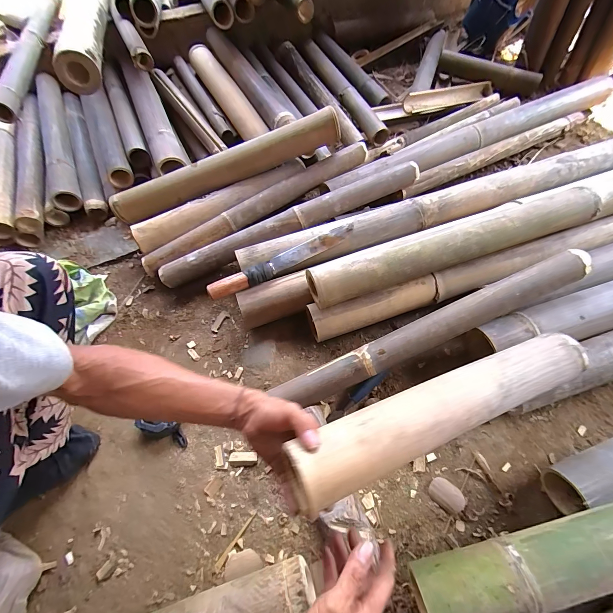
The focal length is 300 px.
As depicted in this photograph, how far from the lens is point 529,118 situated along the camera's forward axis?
34.51 inches

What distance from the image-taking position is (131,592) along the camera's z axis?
0.469 m

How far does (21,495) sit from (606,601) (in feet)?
2.820

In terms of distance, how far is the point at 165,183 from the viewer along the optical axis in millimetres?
770

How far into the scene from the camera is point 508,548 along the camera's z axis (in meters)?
0.381

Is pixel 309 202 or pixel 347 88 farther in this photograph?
pixel 347 88

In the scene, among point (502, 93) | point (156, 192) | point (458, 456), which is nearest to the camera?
point (458, 456)

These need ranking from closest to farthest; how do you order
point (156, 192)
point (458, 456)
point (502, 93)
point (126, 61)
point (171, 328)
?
point (458, 456) → point (171, 328) → point (156, 192) → point (126, 61) → point (502, 93)

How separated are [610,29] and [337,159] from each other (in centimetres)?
99.7

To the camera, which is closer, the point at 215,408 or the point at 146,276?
the point at 215,408

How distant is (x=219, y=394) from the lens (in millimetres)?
387

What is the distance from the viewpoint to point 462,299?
57.1 centimetres

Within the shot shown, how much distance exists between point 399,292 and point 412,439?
0.329 meters

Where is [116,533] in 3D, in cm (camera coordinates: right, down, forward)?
(-32.0, 38.2, 50.7)

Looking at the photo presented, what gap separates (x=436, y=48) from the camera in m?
1.121

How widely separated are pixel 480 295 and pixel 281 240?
0.414m

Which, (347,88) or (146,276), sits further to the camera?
(347,88)

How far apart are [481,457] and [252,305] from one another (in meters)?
0.503

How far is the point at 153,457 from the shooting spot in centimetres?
55.5

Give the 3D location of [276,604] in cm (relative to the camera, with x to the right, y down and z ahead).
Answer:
(-3.9, 39.1, 39.4)

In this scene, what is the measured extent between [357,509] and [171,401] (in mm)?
331

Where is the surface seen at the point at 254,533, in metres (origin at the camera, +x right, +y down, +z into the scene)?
(-0.086, 0.374, 0.496)

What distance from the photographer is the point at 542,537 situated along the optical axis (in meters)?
0.384
